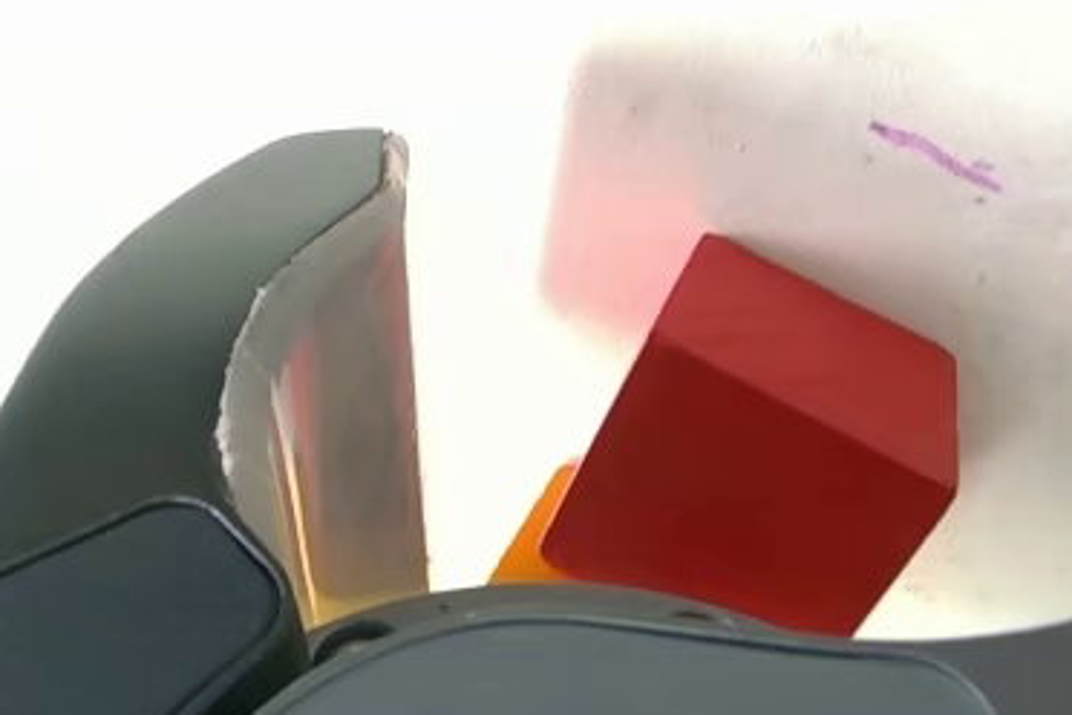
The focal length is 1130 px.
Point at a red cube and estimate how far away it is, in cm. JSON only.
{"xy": [767, 468], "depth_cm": 13.8}
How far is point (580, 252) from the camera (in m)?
0.184
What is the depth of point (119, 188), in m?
0.222
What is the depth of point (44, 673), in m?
0.064
